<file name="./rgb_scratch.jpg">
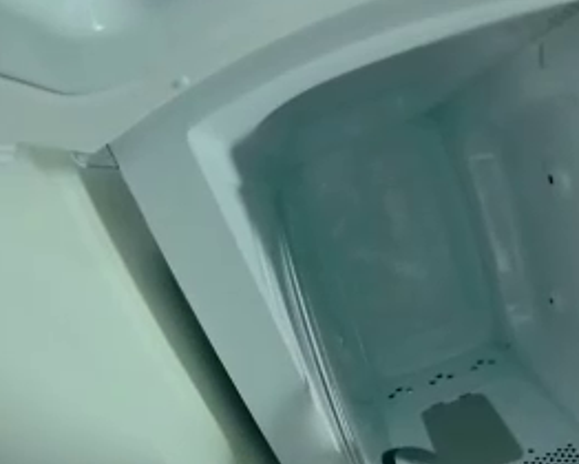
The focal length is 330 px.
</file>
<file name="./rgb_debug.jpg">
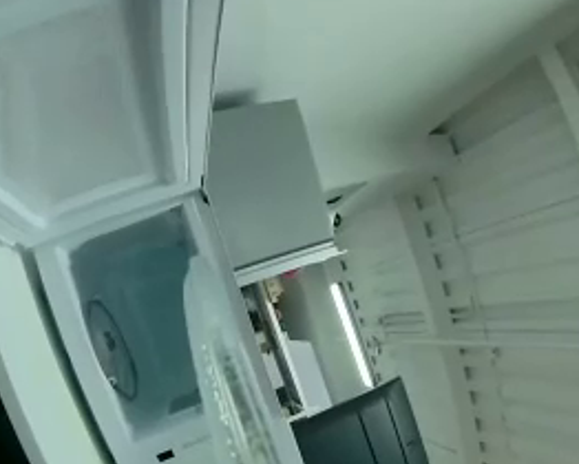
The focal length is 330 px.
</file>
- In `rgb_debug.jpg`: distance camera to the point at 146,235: 586 mm
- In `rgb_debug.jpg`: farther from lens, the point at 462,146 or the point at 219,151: the point at 462,146
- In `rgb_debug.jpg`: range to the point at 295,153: 1173 mm
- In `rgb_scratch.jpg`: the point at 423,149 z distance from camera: 330 mm
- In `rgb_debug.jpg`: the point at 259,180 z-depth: 1114 mm
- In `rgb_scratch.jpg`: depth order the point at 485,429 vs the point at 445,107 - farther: the point at 445,107
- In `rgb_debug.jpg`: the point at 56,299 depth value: 371 mm
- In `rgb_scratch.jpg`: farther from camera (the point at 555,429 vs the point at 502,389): the point at 502,389
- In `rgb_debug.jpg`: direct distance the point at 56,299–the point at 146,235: 230 mm
